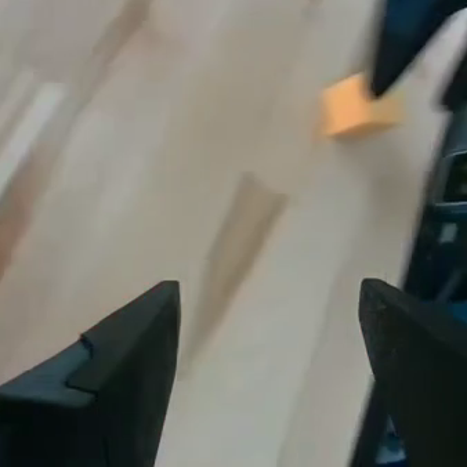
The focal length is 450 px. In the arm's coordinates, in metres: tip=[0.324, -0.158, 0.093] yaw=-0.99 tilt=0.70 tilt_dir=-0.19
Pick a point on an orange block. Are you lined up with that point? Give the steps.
Orange block: pixel (359, 115)
Spot straight below the gripper: (137, 295)
Gap right in the picture ≈ 0.119 m
Gap up in the picture ≈ 0.100 m
Picture right, in the arm's axes = (cos(yaw), sin(yaw)) = (cos(-0.99), sin(-0.99)) = (0.549, -0.836)
Picture up, in the arm's axes = (-sin(yaw), cos(yaw)) = (0.836, 0.549)
Move = gap right · picture right + gap up · picture up = 0.119 · (0.549, -0.836) + 0.100 · (0.836, 0.549) = (0.149, -0.045) m
New position = tip + move = (0.324, -0.158) + (0.149, -0.045) = (0.473, -0.203) m
Length of the move = √(0.149² + (-0.045)²) = 0.156 m
Lined up (within 0.02 m)? 0.156 ≥ 0.02, so no
